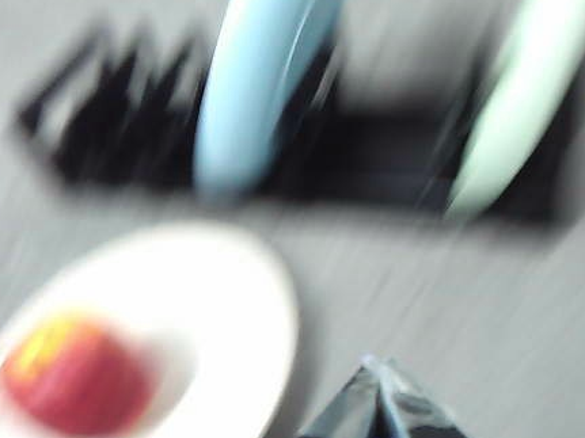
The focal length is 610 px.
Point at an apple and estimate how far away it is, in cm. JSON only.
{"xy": [78, 374], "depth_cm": 30.7}
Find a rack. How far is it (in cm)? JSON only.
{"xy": [369, 156], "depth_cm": 46.7}
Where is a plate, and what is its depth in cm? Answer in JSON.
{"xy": [227, 331], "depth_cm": 37.5}
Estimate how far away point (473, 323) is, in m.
0.358
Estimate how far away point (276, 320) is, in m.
0.367
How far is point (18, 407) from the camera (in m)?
0.297
